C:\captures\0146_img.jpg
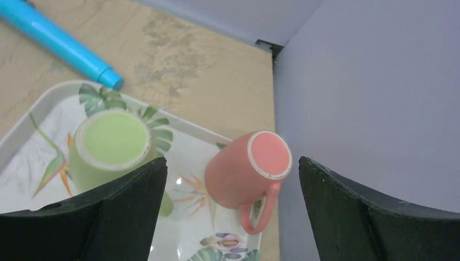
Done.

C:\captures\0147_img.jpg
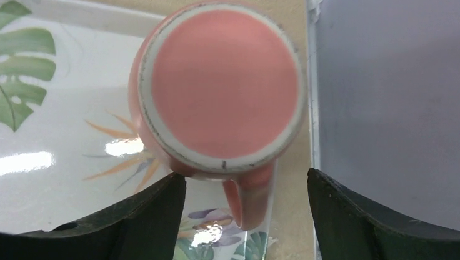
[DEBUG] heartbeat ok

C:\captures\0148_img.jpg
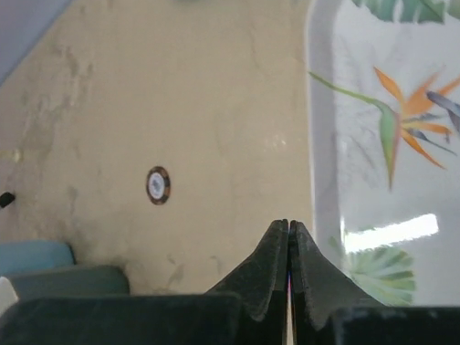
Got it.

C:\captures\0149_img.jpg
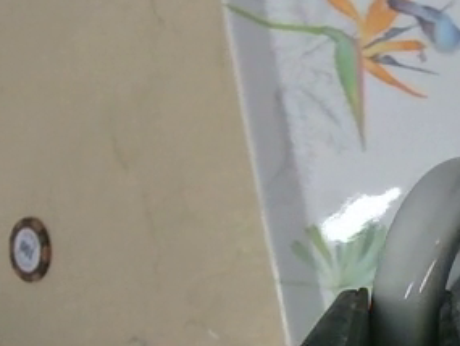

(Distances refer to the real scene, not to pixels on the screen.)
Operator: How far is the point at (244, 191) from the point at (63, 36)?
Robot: about 16.8 cm
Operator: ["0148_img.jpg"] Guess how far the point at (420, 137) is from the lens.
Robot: about 21.4 cm
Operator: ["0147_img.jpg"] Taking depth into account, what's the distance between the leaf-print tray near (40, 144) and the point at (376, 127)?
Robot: about 22.2 cm
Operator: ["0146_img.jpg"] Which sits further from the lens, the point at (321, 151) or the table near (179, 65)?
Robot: the table near (179, 65)
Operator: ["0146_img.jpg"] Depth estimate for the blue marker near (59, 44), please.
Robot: about 29.0 cm
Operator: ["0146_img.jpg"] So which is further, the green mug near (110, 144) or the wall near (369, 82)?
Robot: the wall
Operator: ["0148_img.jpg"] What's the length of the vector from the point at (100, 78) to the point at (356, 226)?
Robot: about 38.0 cm
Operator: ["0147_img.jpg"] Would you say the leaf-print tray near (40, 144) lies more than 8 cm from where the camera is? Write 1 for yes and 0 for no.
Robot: 1
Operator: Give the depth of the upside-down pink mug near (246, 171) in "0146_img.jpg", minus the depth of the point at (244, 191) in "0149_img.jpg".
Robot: -9.9 cm
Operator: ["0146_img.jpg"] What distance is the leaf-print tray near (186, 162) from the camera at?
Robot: about 31.8 cm
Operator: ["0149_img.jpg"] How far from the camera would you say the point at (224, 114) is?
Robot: about 35.3 cm
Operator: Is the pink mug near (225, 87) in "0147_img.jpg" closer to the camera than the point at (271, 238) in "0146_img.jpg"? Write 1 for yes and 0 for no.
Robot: 1
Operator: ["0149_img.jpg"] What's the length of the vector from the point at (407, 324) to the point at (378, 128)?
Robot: about 17.0 cm
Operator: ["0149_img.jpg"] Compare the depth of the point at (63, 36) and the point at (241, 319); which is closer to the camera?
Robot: the point at (241, 319)
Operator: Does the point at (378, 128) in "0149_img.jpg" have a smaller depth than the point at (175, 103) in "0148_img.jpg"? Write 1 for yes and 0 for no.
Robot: 1
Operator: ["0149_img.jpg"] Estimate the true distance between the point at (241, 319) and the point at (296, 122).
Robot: about 9.9 cm
